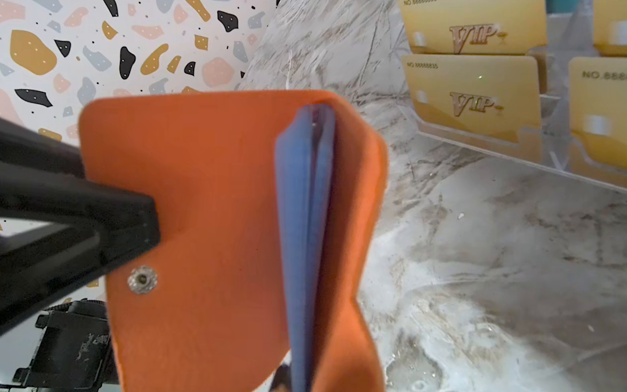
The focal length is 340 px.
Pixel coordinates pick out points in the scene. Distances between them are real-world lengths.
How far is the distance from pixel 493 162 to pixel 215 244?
16.6cm

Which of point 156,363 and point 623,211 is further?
point 623,211

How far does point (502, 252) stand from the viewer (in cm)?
17.8

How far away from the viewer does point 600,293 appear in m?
0.144

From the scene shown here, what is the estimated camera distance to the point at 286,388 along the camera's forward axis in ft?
0.269

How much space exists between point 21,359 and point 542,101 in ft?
1.512

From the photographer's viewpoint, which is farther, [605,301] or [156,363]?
[605,301]

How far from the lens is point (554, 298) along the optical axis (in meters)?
0.155

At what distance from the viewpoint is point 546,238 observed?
165mm

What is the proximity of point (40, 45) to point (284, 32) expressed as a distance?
15.57 inches

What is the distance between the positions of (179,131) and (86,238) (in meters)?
0.039

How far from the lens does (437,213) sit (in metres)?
0.215

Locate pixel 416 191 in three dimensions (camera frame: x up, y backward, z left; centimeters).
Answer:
(0.3, -23.2, -7.0)

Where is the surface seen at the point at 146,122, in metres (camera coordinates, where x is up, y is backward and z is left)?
(0.020, -0.095, 0.048)

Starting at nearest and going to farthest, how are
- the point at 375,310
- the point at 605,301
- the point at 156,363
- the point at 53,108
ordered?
the point at 156,363, the point at 605,301, the point at 375,310, the point at 53,108

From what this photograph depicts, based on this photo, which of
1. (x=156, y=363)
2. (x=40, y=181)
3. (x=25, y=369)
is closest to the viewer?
(x=40, y=181)

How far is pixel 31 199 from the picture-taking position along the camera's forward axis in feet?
0.258

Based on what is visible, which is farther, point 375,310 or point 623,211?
point 375,310

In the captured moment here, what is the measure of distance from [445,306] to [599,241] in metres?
0.076

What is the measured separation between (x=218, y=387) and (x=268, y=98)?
0.307 ft

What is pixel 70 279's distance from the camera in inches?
3.56

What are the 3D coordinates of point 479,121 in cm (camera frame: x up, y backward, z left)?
(4.0, -19.3, -9.4)

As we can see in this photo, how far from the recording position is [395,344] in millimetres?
207
